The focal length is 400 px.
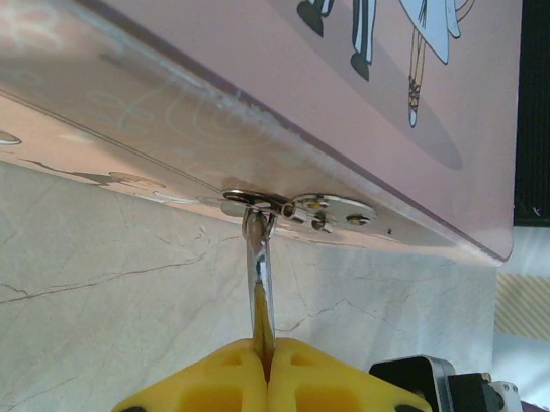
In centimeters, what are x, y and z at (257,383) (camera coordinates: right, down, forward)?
(-0.3, 3.1, 6.9)

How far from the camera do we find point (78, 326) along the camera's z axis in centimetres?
11.5

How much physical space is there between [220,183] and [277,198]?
0.012 meters

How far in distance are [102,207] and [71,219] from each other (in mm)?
10

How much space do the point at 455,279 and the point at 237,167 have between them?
39.1 centimetres

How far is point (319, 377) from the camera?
0.235 ft

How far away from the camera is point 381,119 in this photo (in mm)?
71

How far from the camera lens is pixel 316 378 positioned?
0.071 m

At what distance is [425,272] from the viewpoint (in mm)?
335

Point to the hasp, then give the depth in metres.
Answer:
[328, 209], 0.083 metres

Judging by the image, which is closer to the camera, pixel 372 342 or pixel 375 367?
pixel 375 367

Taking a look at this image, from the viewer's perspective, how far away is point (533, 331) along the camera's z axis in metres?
0.558

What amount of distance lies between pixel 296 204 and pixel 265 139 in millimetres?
32

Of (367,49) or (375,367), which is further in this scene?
(375,367)

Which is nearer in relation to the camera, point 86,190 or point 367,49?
point 367,49

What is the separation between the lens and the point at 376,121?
0.228 feet

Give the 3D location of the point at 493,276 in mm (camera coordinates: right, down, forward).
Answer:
(290, 93, 529)

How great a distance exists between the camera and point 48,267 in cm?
10.9
